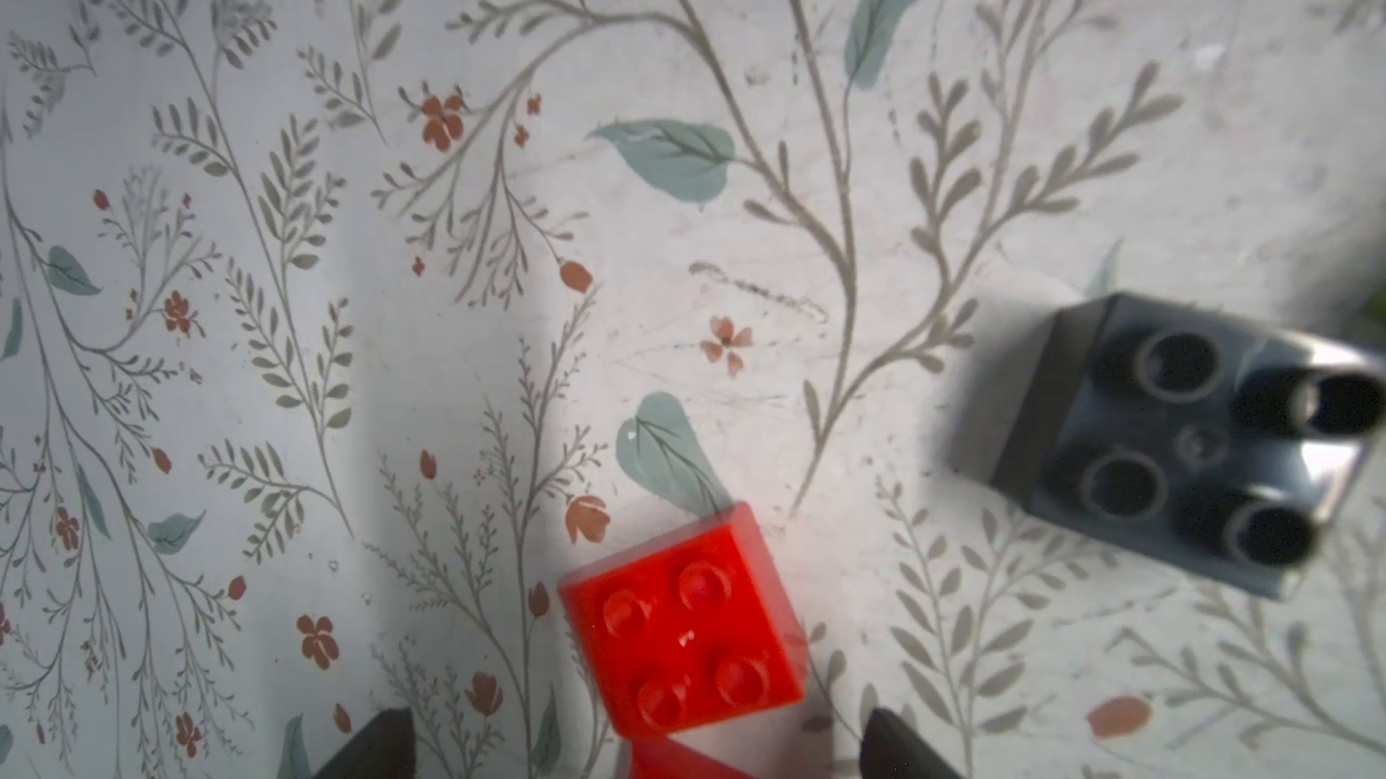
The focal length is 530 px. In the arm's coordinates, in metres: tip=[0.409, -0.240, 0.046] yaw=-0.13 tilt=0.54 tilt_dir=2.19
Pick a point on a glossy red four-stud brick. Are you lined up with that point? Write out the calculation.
Glossy red four-stud brick: at (681, 631)
Going straight down, the gripper lands at: (646, 708)
Error right in the picture ≈ 0.006 m
Error up in the picture ≈ 0.015 m
Picture right, in the arm's axes = (cos(yaw), sin(yaw)) = (cos(-0.13), sin(-0.13)) = (0.992, -0.130)
Picture up, in the arm's axes = (-sin(yaw), cos(yaw)) = (0.130, 0.992)
Move = error right * picture right + error up * picture up = 0.006 * (0.992, -0.130) + 0.015 * (0.130, 0.992) = (0.008, 0.014) m
Target = tip + move = (0.409, -0.240) + (0.008, 0.014) = (0.417, -0.226) m
Length of the move = sqrt(0.008^2 + 0.014^2) = 0.016 m
Lined up (within 0.02 m)? 0.016 < 0.02, so yes
